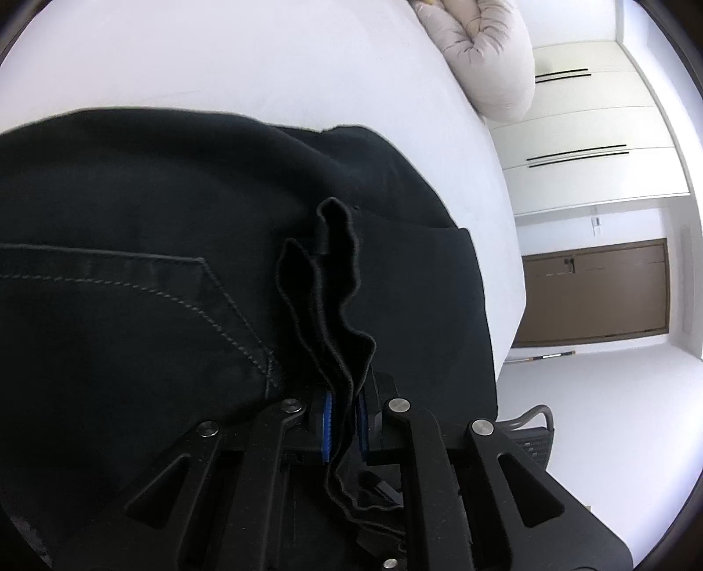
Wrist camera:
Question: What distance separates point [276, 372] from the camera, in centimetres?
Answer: 12.9 centimeters

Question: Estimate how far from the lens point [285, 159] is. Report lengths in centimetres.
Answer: 13.4 centimeters

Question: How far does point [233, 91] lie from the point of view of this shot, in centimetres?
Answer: 13.7 centimeters

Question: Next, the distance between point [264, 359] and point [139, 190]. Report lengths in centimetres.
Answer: 10.4 centimeters

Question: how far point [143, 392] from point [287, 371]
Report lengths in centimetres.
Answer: 7.4 centimeters

